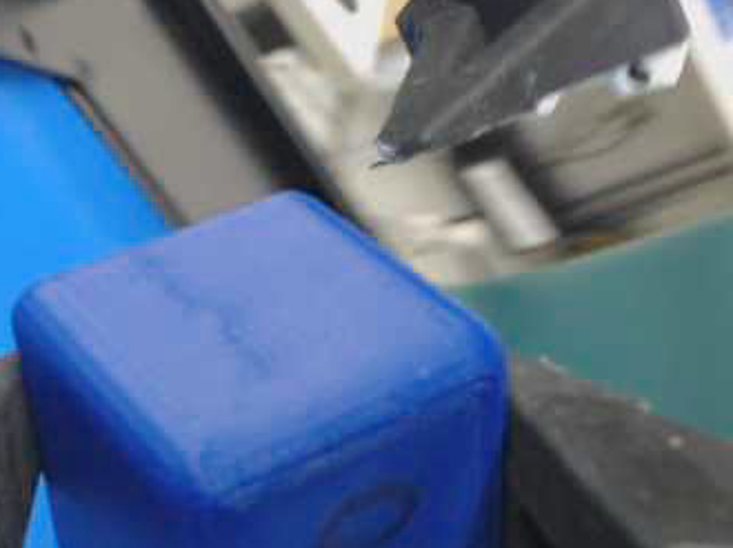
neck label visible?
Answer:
No.
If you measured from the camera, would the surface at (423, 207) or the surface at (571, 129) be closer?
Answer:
The surface at (423, 207) is the nearer one.
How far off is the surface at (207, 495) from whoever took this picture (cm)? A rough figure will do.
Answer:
About 12 centimetres from the camera.
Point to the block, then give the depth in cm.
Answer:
(260, 453), 12 centimetres
